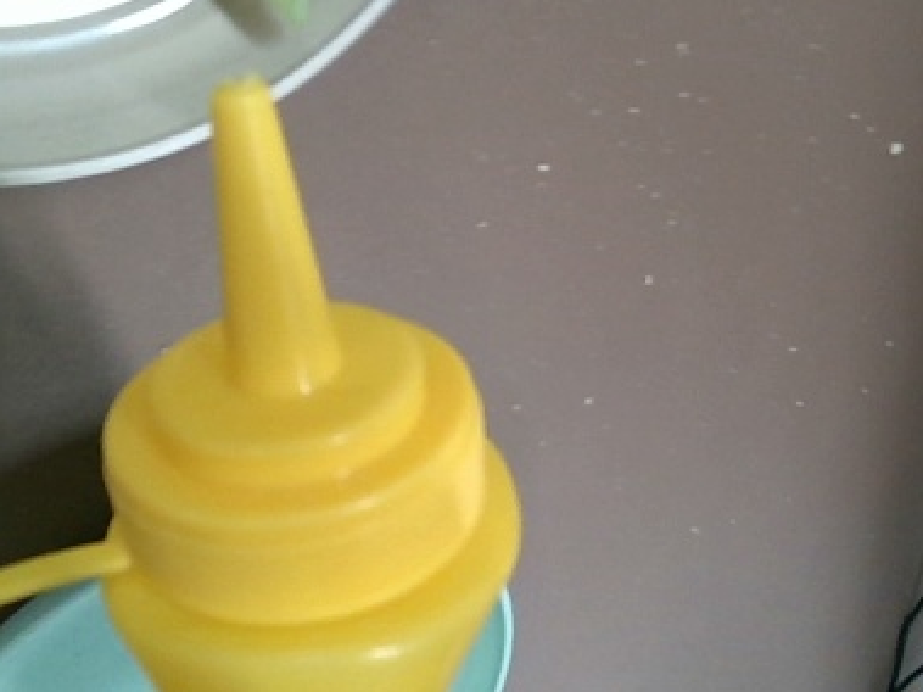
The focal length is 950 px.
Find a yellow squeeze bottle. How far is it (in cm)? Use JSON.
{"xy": [315, 503], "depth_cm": 8.9}
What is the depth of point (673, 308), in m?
0.333
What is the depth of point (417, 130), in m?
0.240
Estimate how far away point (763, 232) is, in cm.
34.0
